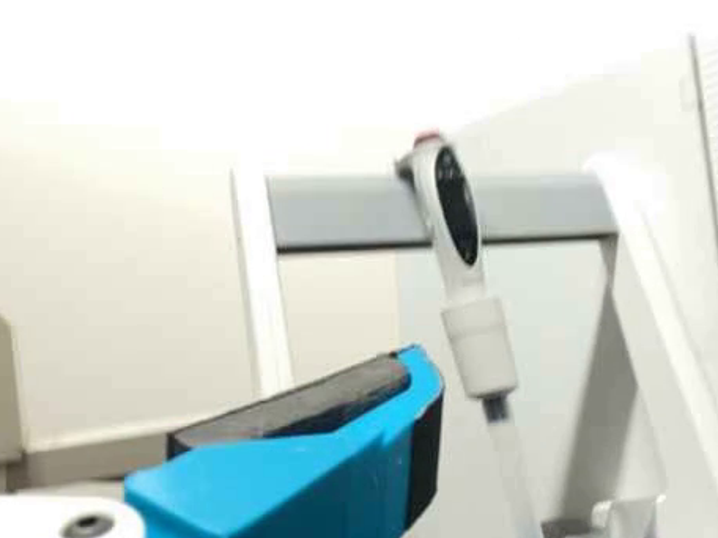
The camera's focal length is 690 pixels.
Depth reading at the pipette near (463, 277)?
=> 43.1 cm
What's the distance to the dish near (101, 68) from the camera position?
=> I can't see the dish here.
